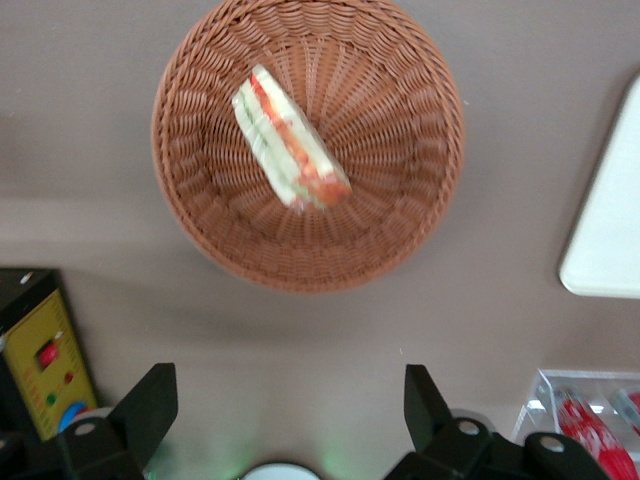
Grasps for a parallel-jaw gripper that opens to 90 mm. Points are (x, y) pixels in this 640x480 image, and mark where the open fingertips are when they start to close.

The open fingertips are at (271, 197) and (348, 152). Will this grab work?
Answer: Yes

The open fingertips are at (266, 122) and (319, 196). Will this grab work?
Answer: No

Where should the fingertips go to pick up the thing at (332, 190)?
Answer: [[266, 194], [323, 125]]

